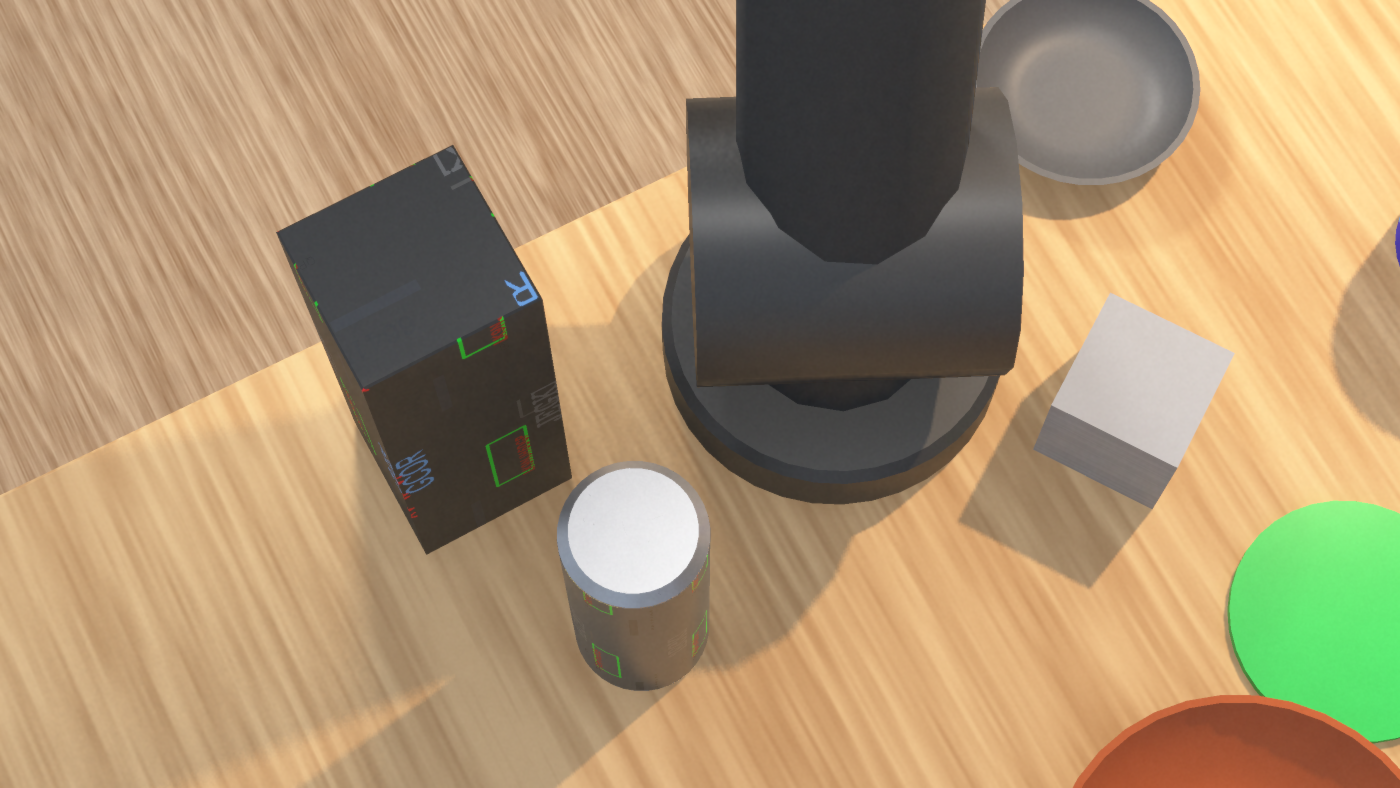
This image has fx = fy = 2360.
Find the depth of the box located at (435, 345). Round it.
77 cm.

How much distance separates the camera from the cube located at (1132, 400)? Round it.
91 cm.

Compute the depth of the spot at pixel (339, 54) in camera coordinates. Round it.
180 cm.

